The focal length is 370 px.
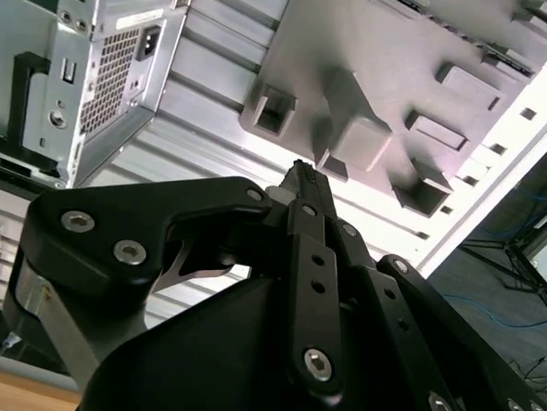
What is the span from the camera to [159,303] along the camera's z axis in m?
0.492

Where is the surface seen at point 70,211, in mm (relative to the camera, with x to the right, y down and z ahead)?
(-43, 1, 79)

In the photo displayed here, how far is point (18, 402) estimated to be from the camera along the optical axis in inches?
33.55

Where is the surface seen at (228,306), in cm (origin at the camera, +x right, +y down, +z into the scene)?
(-1.0, 2.1, 7.8)

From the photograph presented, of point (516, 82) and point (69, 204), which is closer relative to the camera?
point (69, 204)

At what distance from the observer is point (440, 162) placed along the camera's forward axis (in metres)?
0.360

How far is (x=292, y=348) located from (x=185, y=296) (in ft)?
1.460

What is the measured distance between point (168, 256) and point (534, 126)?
379mm

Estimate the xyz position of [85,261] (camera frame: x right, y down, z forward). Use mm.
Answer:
(-36, 11, 70)

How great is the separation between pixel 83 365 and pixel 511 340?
2146mm

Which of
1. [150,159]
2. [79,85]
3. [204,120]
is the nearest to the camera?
[79,85]

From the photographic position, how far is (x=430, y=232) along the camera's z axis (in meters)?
0.412

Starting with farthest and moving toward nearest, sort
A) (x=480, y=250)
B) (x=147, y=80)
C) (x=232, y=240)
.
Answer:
(x=480, y=250) > (x=147, y=80) > (x=232, y=240)

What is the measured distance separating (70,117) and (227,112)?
18.3cm

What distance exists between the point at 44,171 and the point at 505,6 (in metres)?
0.351

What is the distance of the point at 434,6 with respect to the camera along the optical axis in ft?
0.953

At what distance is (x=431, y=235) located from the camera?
1.357ft

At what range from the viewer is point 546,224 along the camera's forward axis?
1.115 meters

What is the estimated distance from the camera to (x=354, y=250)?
0.386 feet

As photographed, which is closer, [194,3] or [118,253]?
[118,253]

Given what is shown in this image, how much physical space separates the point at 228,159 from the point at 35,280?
0.307 metres

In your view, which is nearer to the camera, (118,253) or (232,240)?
(118,253)

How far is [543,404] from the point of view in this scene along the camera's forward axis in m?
0.084
